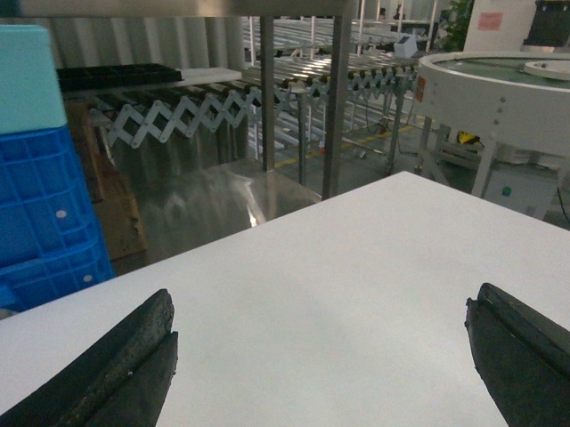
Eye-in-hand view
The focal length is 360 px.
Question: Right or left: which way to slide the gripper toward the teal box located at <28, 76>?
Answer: left

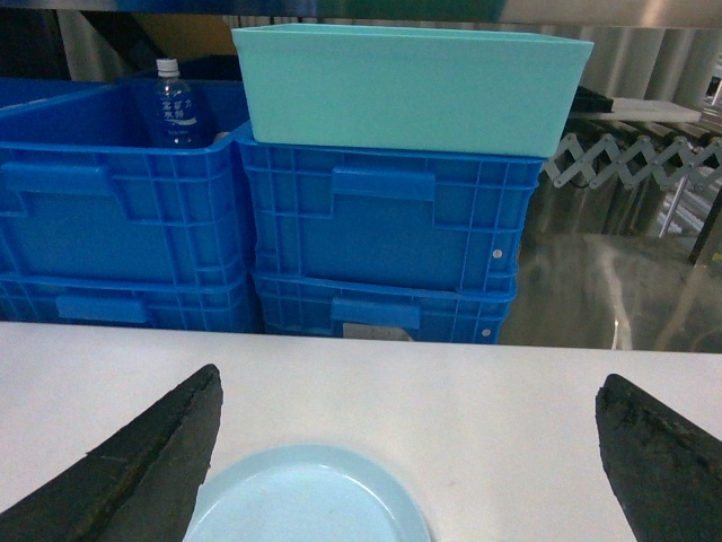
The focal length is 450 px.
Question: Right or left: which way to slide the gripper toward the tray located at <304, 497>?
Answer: left

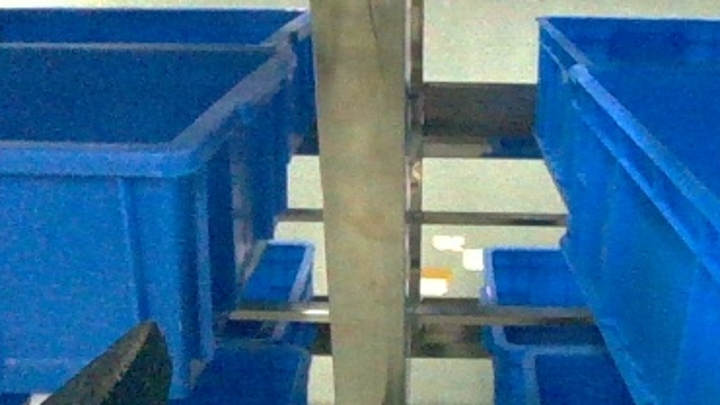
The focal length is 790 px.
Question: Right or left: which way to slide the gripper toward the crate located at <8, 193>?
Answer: left

